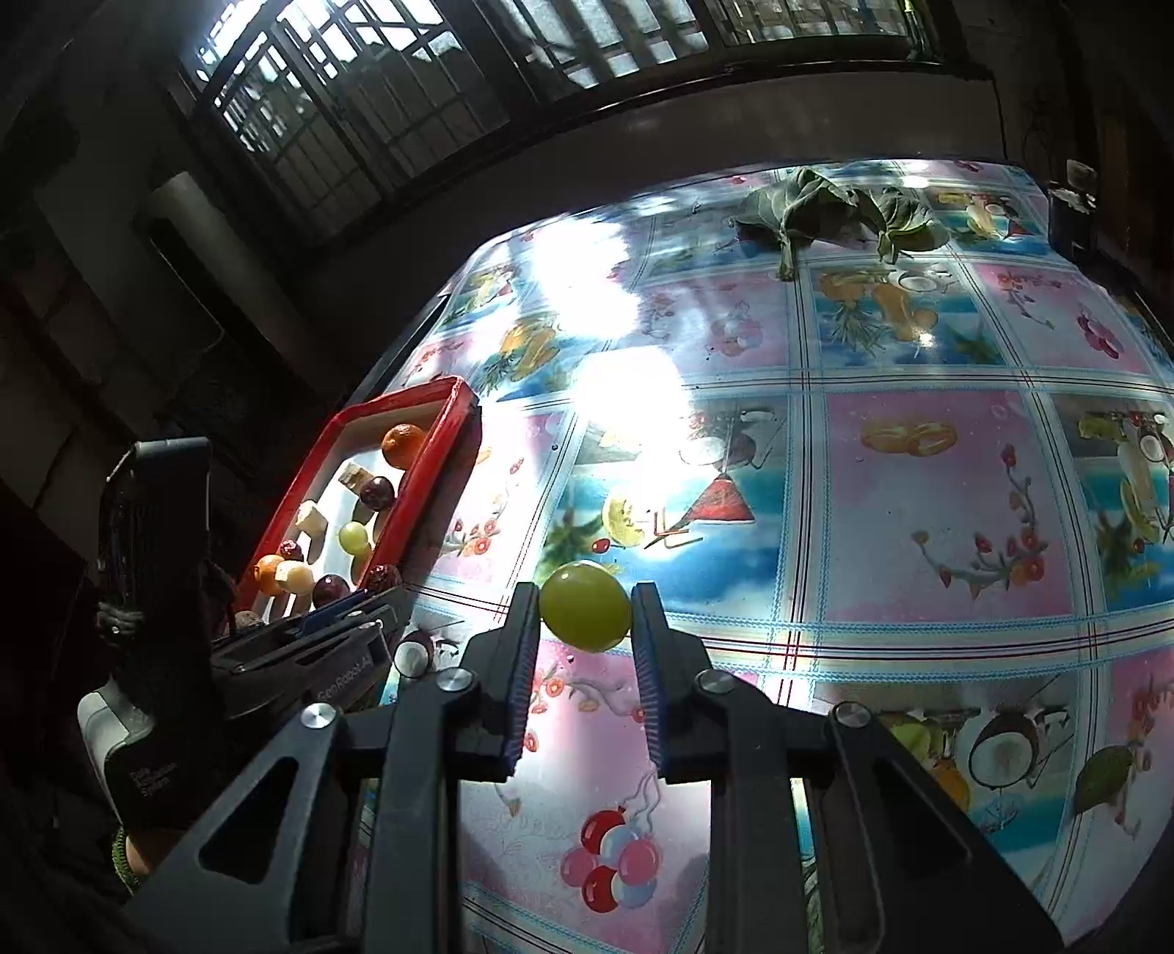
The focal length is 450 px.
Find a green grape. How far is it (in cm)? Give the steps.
Location: (585, 606)
Edges: (554, 571), (616, 645)
Size in the image = sqrt((616 - 554)^2 + (645 - 571)^2) = 97 px
Actual size ≈ 2.6 cm
Depth = focal length * actual size / size in the image = 450 * 2.6 / 97 = 12.1 cm
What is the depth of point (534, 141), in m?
1.018
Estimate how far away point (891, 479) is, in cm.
17.1
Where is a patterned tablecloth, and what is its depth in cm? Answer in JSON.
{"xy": [918, 514], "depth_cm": 15.6}
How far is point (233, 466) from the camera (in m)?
1.357
